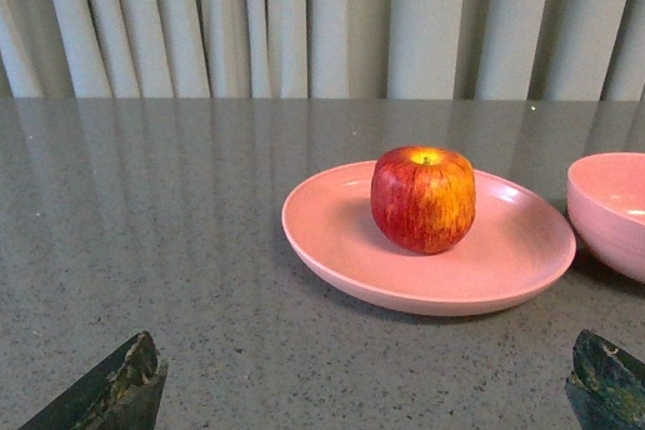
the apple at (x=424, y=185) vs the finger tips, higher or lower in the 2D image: higher
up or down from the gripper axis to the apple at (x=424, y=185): down
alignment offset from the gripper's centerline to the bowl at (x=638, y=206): right 0.241 m; down 0.102 m
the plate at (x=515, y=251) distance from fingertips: 0.275 m
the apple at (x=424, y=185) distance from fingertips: 0.217 m
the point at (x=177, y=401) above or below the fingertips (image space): below
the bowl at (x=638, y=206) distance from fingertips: 0.369 m
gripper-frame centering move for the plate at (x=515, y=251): right 0.132 m; down 0.113 m
